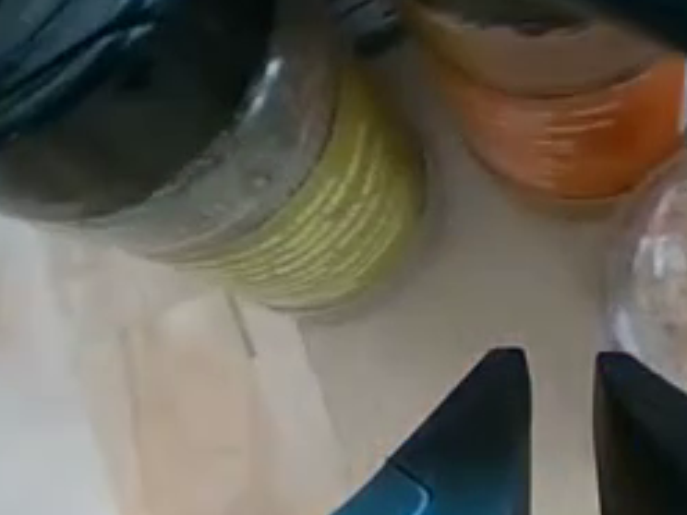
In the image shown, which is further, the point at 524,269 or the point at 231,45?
the point at 524,269

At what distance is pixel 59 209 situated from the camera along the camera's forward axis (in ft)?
0.310

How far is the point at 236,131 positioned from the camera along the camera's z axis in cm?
9.8

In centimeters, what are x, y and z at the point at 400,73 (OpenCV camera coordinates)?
(1.2, -3.8, 18.3)

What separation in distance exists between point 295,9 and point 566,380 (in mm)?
92

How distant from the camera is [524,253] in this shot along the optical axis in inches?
6.61

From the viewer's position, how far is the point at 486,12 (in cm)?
8.7

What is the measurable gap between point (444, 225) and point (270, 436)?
78 millimetres

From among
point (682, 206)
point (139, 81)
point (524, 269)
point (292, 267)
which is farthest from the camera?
point (524, 269)

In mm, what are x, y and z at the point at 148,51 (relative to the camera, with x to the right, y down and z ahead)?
(-16, -18, 80)

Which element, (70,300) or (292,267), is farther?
(70,300)

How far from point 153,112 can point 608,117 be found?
0.057 meters

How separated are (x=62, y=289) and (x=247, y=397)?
60 millimetres

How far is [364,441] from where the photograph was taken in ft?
0.706

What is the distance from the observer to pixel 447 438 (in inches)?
3.13

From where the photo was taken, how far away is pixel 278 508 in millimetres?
218

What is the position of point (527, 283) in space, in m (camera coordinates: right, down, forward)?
(0.035, 0.005, 0.167)

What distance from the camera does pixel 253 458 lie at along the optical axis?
0.222 meters

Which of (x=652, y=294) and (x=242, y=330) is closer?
(x=652, y=294)

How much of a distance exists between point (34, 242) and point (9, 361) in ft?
0.103

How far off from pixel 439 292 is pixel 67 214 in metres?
0.089

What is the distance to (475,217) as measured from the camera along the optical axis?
0.564 feet

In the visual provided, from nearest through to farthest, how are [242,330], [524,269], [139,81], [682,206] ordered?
[139,81], [682,206], [524,269], [242,330]
